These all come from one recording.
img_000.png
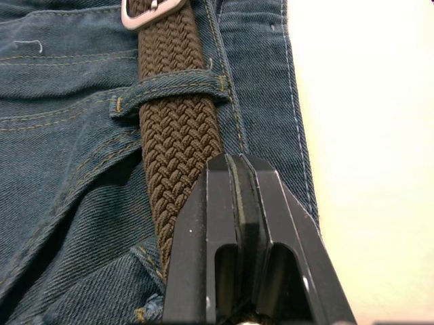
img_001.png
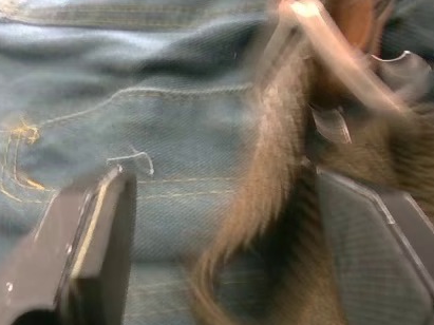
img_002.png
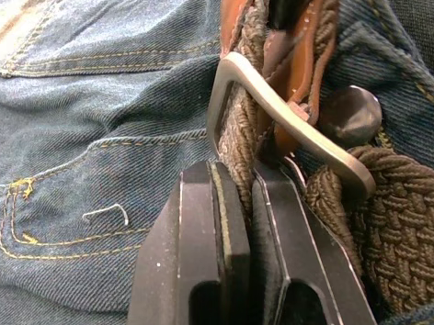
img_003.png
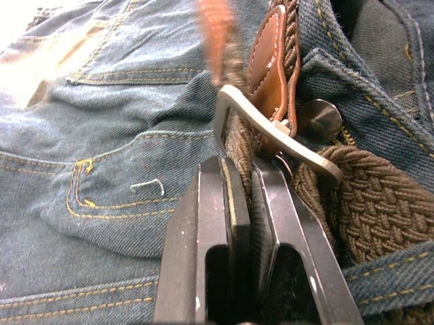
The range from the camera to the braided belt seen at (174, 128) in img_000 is 98 mm.
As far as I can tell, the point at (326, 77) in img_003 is 93 mm from the camera.
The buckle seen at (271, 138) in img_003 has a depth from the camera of 75 mm.
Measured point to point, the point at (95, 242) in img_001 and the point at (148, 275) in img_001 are 58 mm apart.
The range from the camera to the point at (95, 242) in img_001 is 67 mm.
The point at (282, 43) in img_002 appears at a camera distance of 95 mm.
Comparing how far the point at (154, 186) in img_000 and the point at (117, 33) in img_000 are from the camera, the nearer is the point at (154, 186) in img_000.
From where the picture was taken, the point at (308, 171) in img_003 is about 77 mm away.
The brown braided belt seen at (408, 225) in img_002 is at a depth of 77 mm.
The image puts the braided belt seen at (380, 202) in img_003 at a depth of 77 mm.
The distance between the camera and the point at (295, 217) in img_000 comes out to 61 mm.
